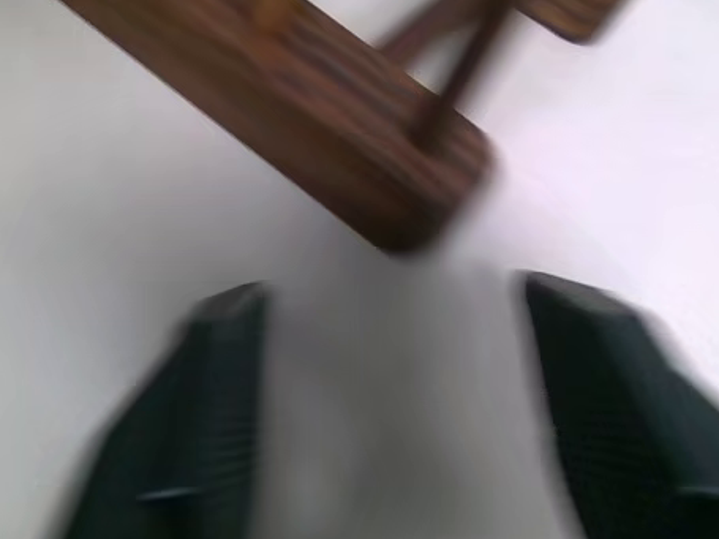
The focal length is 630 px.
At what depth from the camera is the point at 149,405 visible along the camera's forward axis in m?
0.07

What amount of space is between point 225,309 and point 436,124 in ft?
0.18

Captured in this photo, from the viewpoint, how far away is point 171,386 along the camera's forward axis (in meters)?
0.07

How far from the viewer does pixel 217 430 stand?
70 millimetres

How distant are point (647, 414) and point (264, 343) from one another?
0.05 meters

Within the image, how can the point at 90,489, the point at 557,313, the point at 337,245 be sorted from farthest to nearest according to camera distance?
the point at 337,245
the point at 557,313
the point at 90,489

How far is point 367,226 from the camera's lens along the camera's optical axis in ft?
0.41

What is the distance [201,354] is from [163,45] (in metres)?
0.08

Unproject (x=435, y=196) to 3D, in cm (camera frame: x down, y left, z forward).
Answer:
(-1.3, -1.4, 11.4)

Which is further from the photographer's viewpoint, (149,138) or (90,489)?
(149,138)

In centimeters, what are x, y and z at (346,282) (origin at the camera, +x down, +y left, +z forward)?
(0.2, 0.2, 11.6)

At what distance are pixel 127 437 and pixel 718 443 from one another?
0.06 m

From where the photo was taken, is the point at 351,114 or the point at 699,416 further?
the point at 351,114

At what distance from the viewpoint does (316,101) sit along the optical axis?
0.12 metres

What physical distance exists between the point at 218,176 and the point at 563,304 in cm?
7.1

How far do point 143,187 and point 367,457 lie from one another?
0.07m

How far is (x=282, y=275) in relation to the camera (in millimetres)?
114

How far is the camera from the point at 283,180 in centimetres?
12.7

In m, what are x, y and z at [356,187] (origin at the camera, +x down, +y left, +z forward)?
(-0.016, 0.001, 0.120)

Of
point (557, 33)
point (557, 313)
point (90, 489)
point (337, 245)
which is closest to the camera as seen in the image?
point (90, 489)

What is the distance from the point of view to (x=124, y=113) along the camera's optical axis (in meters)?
0.12

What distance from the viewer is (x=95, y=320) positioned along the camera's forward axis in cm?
10.0

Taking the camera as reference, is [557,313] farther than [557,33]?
No
